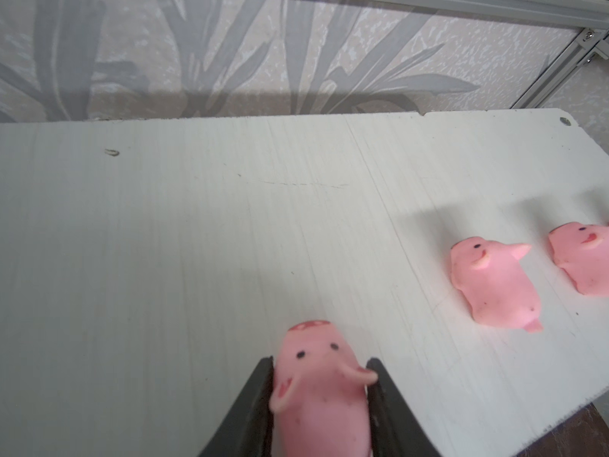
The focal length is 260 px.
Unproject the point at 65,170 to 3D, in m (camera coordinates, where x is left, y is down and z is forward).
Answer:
(0.113, -0.026, 0.132)

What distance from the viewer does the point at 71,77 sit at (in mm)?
276

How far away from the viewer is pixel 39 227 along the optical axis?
4.65 inches

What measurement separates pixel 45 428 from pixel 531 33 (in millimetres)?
651

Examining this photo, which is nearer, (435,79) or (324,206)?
(324,206)

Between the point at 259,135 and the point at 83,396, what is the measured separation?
13.6cm

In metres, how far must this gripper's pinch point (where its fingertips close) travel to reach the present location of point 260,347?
0.029

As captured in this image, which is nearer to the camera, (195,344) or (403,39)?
(195,344)

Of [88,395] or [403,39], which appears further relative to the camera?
[403,39]

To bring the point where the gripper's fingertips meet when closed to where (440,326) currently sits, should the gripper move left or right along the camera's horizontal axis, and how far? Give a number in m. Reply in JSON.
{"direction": "right", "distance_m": 0.062}

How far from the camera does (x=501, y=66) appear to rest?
1.406 feet

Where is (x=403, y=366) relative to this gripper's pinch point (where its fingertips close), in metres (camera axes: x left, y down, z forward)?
(-0.038, 0.008, 0.019)

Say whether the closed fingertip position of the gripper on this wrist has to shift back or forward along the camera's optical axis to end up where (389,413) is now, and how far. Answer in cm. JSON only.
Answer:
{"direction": "back", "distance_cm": 2.8}

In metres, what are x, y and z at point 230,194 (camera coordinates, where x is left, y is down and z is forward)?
(0.039, -0.017, 0.140)

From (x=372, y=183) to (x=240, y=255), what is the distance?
9.0cm

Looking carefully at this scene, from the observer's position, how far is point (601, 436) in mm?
436

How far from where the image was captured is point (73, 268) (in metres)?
0.112

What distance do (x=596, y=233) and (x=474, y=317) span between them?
0.301 feet

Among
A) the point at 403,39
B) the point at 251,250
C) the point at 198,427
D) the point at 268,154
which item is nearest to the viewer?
the point at 198,427

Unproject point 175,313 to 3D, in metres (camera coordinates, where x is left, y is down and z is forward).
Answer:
(0.052, 0.032, 0.110)

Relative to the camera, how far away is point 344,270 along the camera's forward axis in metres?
0.130

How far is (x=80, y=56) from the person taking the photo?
264 mm

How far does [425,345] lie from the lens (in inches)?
4.69

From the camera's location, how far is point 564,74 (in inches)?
17.26

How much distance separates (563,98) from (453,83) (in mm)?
247

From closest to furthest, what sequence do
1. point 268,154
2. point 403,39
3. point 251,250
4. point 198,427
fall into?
point 198,427
point 251,250
point 268,154
point 403,39

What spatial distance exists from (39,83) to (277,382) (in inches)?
14.31
